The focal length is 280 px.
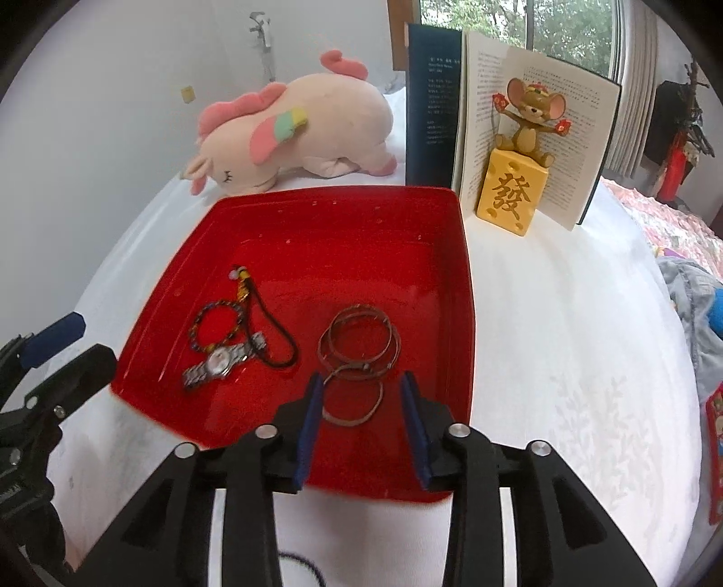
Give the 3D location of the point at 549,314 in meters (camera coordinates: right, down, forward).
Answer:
(0.172, 0.006, 0.211)

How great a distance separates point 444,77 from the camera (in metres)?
0.190

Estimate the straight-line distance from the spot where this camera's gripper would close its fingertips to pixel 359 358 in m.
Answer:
0.083

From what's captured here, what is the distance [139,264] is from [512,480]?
19.77 inches

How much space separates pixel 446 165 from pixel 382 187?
4.26 inches

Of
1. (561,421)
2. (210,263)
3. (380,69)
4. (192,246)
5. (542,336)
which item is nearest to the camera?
(561,421)

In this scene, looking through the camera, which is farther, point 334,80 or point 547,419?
point 334,80

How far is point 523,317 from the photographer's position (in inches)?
8.39

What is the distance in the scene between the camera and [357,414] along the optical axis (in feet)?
0.613

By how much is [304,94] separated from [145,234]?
0.381 meters

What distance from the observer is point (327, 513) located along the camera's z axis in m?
0.148

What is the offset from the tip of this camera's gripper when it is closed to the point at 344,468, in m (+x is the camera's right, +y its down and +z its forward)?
(-0.012, 0.072, 0.038)

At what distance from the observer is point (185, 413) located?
197 mm

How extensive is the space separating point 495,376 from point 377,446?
101 millimetres

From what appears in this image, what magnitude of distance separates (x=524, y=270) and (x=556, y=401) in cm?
13.5

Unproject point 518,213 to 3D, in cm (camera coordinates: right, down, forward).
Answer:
(17.4, -10.5, 26.0)

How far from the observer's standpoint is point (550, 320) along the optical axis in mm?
207

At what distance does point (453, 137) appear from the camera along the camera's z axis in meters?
0.251

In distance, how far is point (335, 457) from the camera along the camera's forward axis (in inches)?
6.77

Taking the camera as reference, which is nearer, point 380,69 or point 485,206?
point 485,206

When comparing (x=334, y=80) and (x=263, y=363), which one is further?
(x=334, y=80)

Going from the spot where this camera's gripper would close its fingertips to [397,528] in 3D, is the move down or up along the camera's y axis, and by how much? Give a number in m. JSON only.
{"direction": "down", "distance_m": 0.106}

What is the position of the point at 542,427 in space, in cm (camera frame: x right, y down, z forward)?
(13.3, 8.8, 15.8)

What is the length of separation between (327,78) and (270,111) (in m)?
0.087

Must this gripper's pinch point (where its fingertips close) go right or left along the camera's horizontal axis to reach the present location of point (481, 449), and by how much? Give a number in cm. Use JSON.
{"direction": "right", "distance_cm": 3.3}

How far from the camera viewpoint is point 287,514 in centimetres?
14.8

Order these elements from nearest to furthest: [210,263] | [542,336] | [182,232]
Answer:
1. [542,336]
2. [210,263]
3. [182,232]
